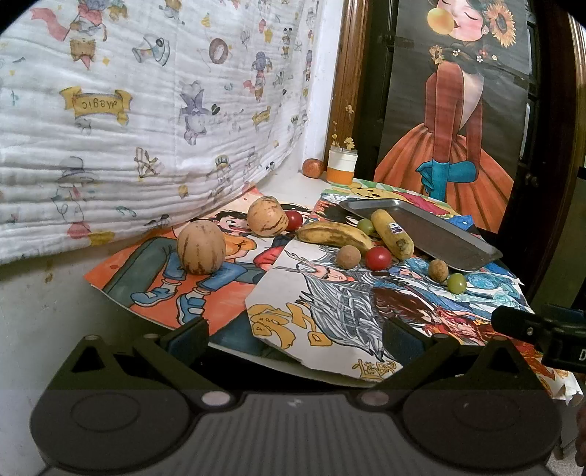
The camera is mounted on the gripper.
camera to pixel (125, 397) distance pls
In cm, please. Somewhere near 5.1cm.
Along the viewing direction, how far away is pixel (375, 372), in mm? It's about 162mm away.
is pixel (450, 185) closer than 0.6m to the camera no
